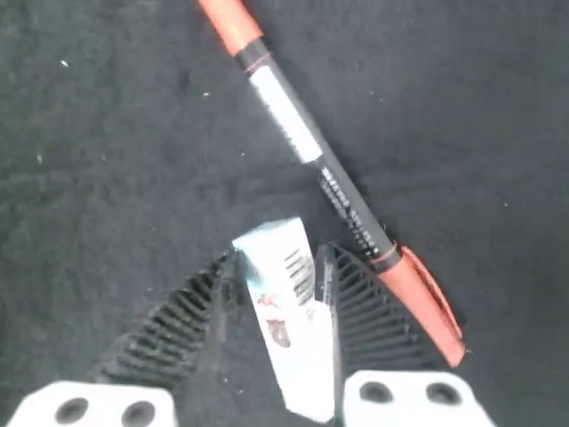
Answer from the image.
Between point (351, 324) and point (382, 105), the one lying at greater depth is point (382, 105).
